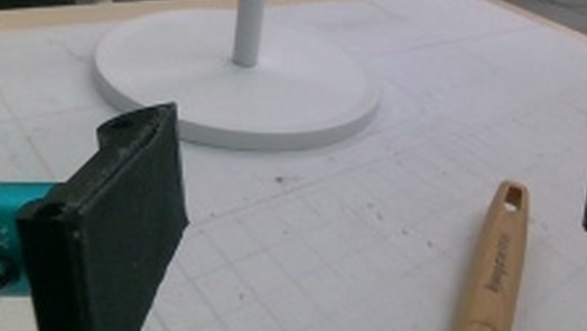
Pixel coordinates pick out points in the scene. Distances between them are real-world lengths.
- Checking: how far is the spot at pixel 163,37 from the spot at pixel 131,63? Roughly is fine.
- Approximately 5 cm.
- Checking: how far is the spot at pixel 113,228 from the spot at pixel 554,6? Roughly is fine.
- Approximately 352 cm.
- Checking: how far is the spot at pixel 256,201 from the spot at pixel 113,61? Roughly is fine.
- Approximately 16 cm.
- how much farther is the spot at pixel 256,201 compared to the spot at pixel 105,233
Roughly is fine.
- 24 cm more distance.
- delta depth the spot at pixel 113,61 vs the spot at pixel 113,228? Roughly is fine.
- My estimate is 32 cm.
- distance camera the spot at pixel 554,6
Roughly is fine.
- Its depth is about 311 cm.
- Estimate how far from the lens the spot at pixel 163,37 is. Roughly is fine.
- Roughly 44 cm.
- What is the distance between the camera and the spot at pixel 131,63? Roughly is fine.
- Around 40 cm.
